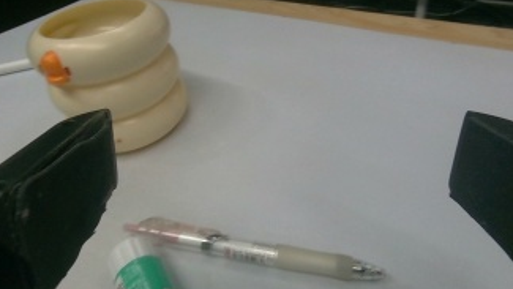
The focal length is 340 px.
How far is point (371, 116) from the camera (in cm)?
27.7
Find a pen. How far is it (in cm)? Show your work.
Pixel: (286, 258)
Opposite edges: (125, 224), (382, 276)
Span in pixels = sqrt((382 - 125)**2 + (276 - 224)**2) = 262 px
Physical span ~ 15.2 cm
Depth = focal length * physical span / span in pixels = 340 * 15.2 / 262 = 19.7 cm
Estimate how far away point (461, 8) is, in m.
1.750
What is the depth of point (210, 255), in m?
0.195
